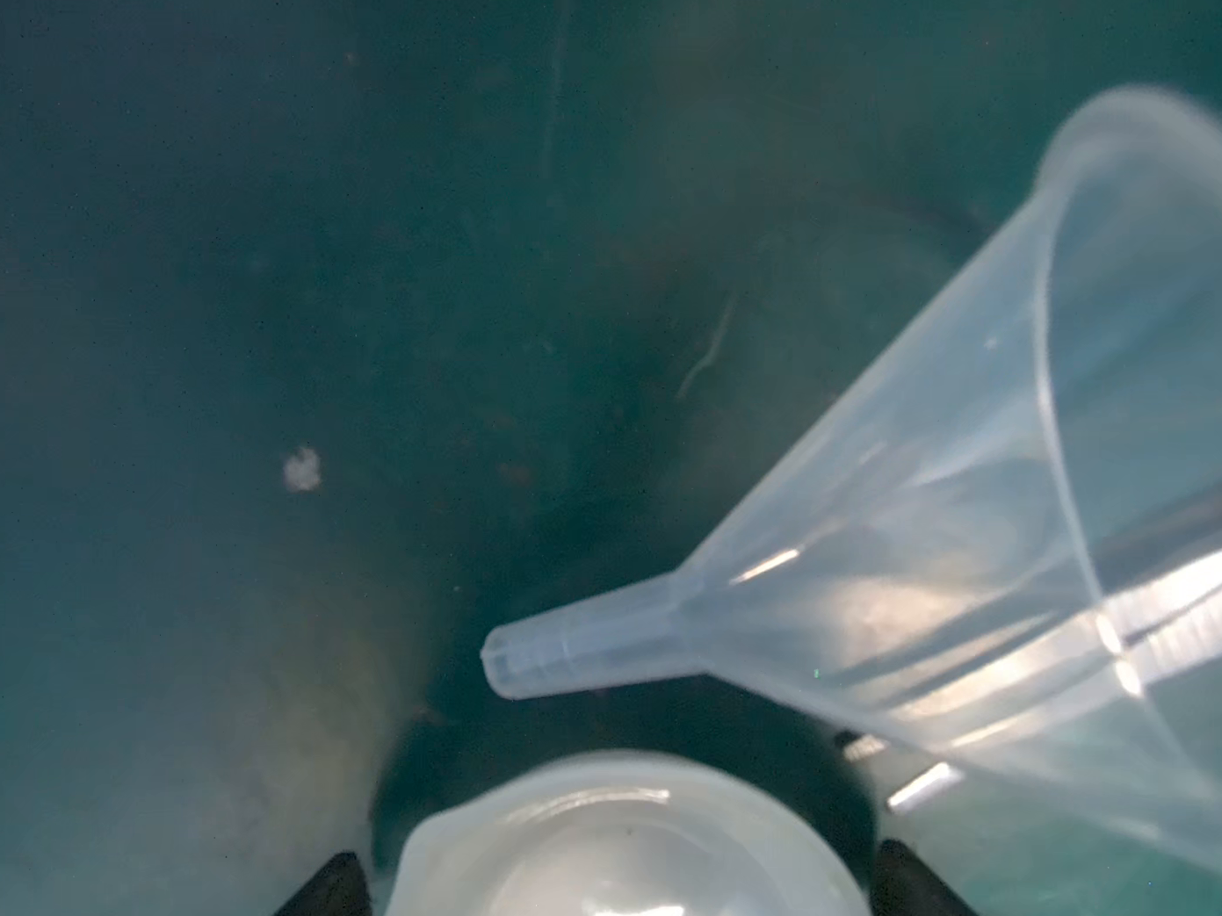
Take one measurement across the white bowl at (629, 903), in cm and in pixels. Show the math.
Actual span ≈ 6.6 cm
Edge pixels: (397, 879), (854, 879)
Span in the image = 854 - 397 = 457 px
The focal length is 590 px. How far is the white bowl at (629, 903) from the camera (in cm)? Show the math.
Depth = focal length × actual span / span in the image = 590 × 6.6 / 457 = 8.5 cm
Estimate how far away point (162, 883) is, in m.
0.102
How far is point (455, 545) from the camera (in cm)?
8.6
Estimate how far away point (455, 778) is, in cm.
9.5
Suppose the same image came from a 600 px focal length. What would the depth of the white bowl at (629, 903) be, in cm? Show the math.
Depth = focal length × actual span / span in the image = 600 × 6.6 / 457 = 8.7 cm
